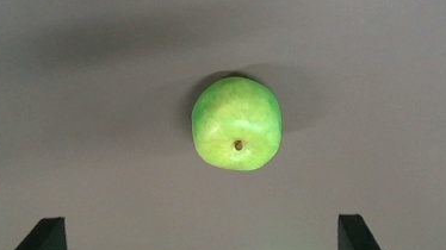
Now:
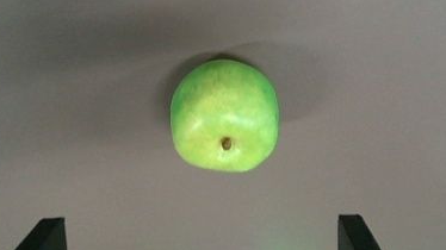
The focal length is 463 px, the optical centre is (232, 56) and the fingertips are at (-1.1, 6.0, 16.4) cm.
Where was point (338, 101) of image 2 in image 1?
[332, 114]
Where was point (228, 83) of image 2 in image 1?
[241, 95]
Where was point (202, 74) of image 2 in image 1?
[219, 88]
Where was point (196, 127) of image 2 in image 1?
[215, 130]
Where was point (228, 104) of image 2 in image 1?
[242, 111]
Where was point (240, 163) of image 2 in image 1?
[249, 162]
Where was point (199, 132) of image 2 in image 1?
[217, 134]
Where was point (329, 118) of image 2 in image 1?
[325, 129]
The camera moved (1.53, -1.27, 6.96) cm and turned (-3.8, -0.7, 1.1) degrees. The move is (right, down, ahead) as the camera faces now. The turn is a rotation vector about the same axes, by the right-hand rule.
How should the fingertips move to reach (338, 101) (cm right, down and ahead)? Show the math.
In image 1: (332, 114)
Lens distortion: small
Corrected for the turn = (332, 114) rotated by (3.8, 0.7, -1.1) degrees = (338, 81)
Parallax in y = 81 - 101 = -20 px
Pixels from centre = 81 - 56 = 25 px
Depth = (focal length · move down - pixels from centre · move ahead) / parallax = (463 · (-1.27) - 25 · 6.96) / (-20) = (-588.01 - 174) / (-20) = -762.01 / (-20) = 38.1 cm
Right of the camera = (x - centre x) · depth / focal length = (338 - 232) · 38.1 / 463 = 8.7 cm
Down from the camera = (y - centre y) · depth / focal length = (101 - 56) · 38.1 / 463 = 3.7 cm
Offset = (right, down, depth) - fingertips = (8.7, 3.7, 38.1) - (-1.1, 6.0, 16.4) = (9.8, -2.3, 21.7) cm
Would closing now pinch that exact spot? no
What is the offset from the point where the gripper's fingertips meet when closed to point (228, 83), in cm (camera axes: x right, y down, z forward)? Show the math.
In image 1: (241, 95)
Lens distortion: small
Corrected for the turn = (241, 95) rotated by (3.8, 0.7, -1.1) degrees = (247, 64)
Parallax in x = 247 - 228 = 19 px
Pixels from centre = 247 - 232 = 15 px
Depth = (focal length · move right - pixels from centre · move ahead) / parallax = (463 · 1.53 - 15 · 6.96) / 19 = (708.39 - 104.4) / 19 = 603.99 / 19 = 31.8 cm
Right of the camera = (x - centre x) · depth / focal length = (228 - 232) · 31.8 / 463 = -0.3 cm
Down from the camera = (y - centre y) · depth / focal length = (83 - 56) · 31.8 / 463 = 1.9 cm
Offset = (right, down, depth) - fingertips = (-0.3, 1.9, 31.8) - (-1.1, 6.0, 16.4) = (0.8, -4.1, 15.4) cm
Would closing now pinch that exact spot? no
